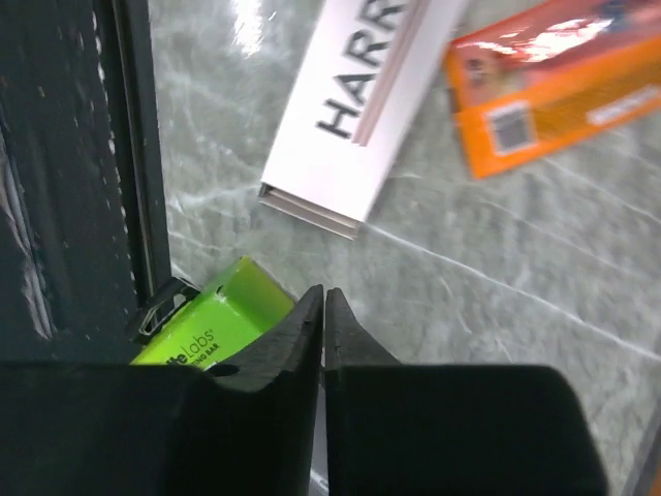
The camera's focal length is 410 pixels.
Q1. What's nearer the camera in this picture, point 304,106 or point 372,286?
[A] point 304,106
[B] point 372,286
A1. A

Q2. Depth of point 21,186 from the viewer?
[A] 18.5 inches
[B] 9.3 inches
A2. B

Q3. For point 472,48 and point 38,321, whose distance to the camera is larger?
[A] point 38,321
[B] point 472,48
A3. A

Q4. What is the depth value of point 377,328?
[A] 16.6 inches
[B] 10.4 inches
[C] 26.5 inches
A4. B

